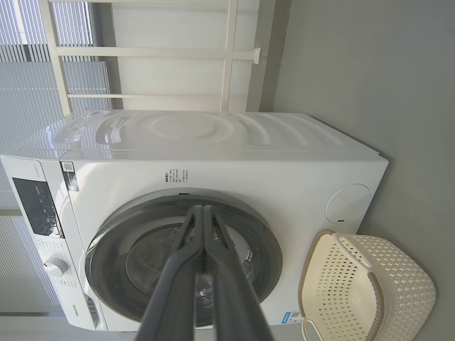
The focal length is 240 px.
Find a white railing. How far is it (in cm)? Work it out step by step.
Pixel: (227, 54)
Edge pixels: (50, 57), (259, 57)
Span in pixels = 259 - 50 = 209 px
Real span ≈ 91.0 cm
Distance = focal length · real span / span in pixels = 240 · 91.0 / 209 = 104.5 cm
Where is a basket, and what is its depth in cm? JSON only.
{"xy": [344, 284], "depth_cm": 59.9}
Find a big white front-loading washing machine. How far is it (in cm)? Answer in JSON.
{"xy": [111, 173], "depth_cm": 45.4}
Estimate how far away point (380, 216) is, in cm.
52.6
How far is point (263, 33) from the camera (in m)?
1.07
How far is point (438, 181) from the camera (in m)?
0.40
